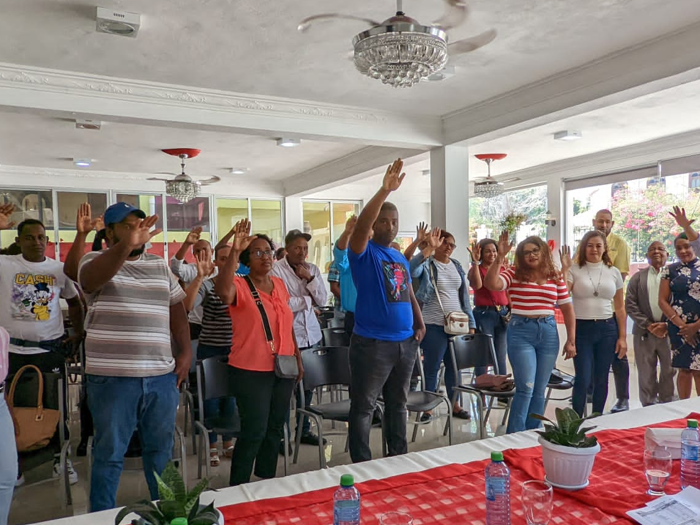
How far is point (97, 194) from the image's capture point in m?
9.60

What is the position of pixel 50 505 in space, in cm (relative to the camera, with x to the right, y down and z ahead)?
(-159, 130, 308)

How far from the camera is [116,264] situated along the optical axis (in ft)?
7.35

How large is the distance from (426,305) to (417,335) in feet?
4.10

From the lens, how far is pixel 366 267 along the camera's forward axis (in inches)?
114

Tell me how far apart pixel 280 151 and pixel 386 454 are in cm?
520

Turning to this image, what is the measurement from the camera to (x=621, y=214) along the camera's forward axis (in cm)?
800

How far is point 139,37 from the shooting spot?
12.1 feet

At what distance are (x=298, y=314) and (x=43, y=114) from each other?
108 inches

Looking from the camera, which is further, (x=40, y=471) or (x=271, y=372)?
(x=40, y=471)

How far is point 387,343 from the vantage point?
9.52 feet

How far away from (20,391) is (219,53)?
2.43 m

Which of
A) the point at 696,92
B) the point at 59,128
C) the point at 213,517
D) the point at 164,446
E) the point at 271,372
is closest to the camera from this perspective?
the point at 213,517

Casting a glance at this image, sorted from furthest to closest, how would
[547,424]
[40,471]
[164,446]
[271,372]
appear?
1. [40,471]
2. [271,372]
3. [164,446]
4. [547,424]

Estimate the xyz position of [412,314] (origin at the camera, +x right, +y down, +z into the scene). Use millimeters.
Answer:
(340, 283, 3045)

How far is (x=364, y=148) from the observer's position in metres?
7.50

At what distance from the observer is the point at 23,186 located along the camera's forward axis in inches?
353

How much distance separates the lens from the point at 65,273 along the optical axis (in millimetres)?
3224

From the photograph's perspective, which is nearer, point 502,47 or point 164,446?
point 164,446

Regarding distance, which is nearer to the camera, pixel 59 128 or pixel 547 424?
pixel 547 424

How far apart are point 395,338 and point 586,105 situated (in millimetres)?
2727

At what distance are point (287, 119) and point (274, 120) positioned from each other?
0.44 feet

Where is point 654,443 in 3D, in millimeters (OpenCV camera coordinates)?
(849, 504, 1533)
